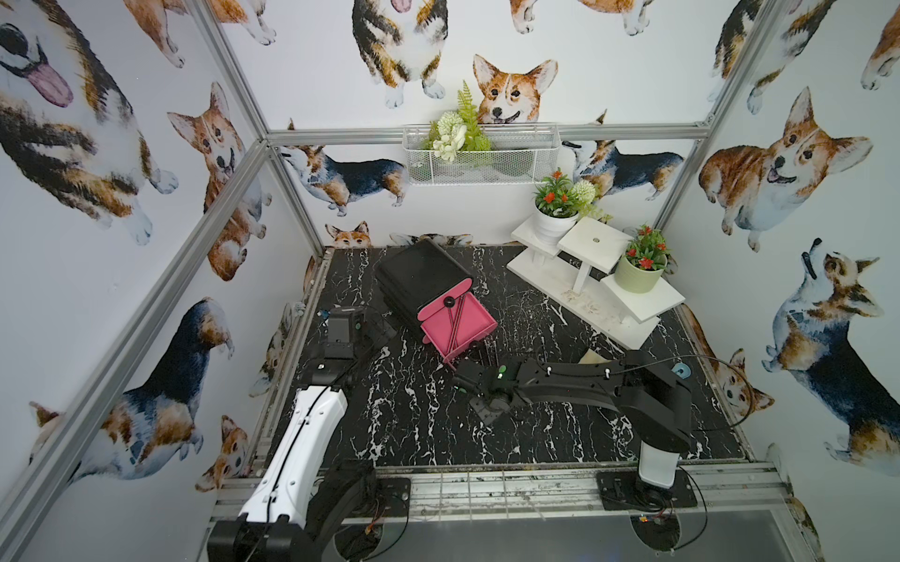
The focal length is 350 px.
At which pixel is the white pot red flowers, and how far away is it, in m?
(558, 203), 0.921 m
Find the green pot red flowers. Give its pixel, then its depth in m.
(640, 268), 0.835 m
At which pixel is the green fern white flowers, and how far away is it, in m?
(451, 133), 0.810 m
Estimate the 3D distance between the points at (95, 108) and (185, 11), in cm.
34.2
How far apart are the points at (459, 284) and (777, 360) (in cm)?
74.8
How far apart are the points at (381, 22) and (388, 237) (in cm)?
64.8
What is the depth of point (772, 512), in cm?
73.7
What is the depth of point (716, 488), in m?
0.772
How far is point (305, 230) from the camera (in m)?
1.158
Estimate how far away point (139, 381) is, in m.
0.585
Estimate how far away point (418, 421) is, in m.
0.860
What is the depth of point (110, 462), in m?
0.531
